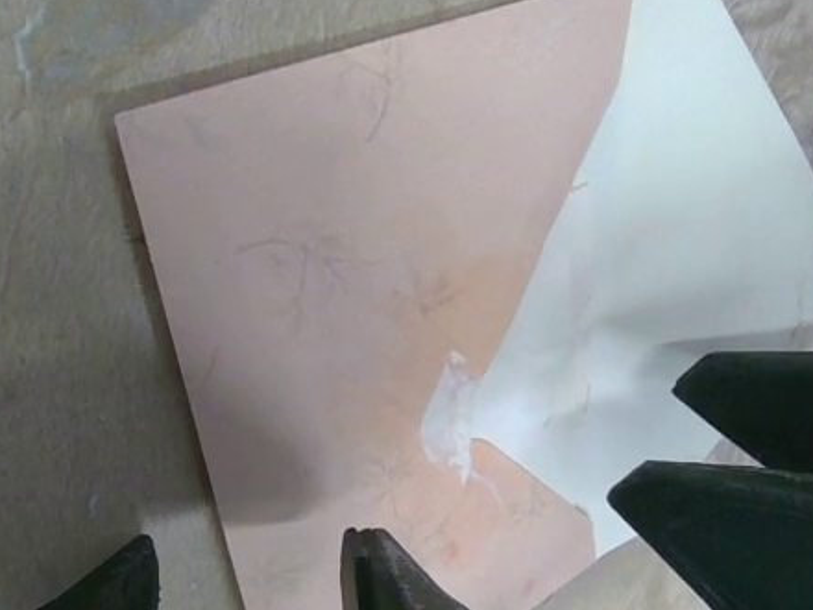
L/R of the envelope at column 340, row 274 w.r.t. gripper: right
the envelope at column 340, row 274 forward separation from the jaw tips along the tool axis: 0.036 meters
